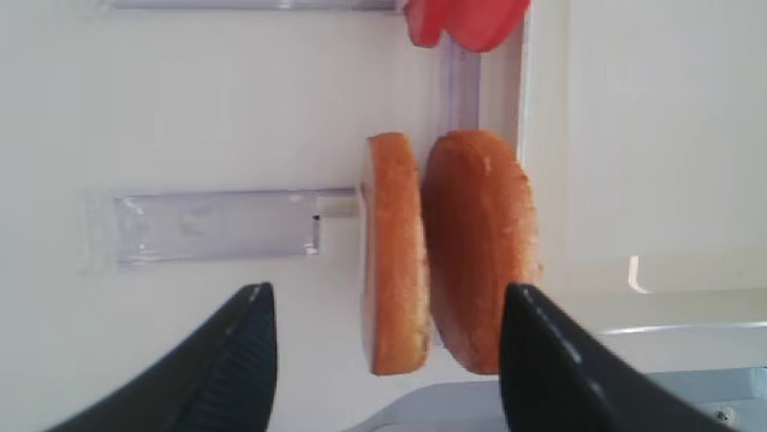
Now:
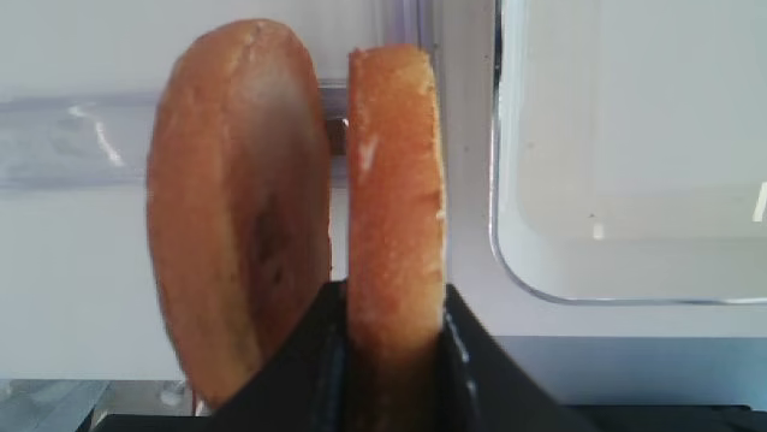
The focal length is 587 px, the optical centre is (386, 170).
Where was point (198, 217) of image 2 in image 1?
[409, 224]
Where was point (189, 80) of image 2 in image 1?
[389, 154]
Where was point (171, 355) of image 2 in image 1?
hidden
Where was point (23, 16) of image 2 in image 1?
[186, 130]
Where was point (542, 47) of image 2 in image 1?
[534, 162]
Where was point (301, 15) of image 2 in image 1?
hidden
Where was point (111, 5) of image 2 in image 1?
[254, 126]
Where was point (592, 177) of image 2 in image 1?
[566, 249]
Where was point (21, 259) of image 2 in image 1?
[124, 326]
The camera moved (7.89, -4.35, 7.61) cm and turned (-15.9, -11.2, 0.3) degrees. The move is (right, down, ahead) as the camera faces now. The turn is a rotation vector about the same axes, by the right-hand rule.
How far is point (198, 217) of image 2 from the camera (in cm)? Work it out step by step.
Same point in image 1: (409, 224)
Lens distortion: small
Corrected for the turn = (409, 224) rotated by (15.9, 11.2, -0.3) degrees = (528, 58)
Parallax in x = 528 - 198 = 330 px
Pixels from centre = 528 - 386 = 142 px
Depth = (focal length * move right - pixels from centre * move ahead) / parallax = (587 * 7.89 - 142 * 7.61) / 330 = (4631.43 - 1080.62) / 330 = 3550.81 / 330 = 10.8 cm
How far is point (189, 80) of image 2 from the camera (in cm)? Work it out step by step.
Same point in image 1: (389, 154)
Lens distortion: small
Corrected for the turn = (389, 154) rotated by (15.9, 11.2, -0.3) degrees = (509, -18)
Parallax in x = 509 - 189 = 320 px
Pixels from centre = 509 - 386 = 123 px
Depth = (focal length * move right - pixels from centre * move ahead) / parallax = (587 * 7.89 - 123 * 7.61) / 320 = (4631.43 - 936.03) / 320 = 3695.4 / 320 = 11.5 cm
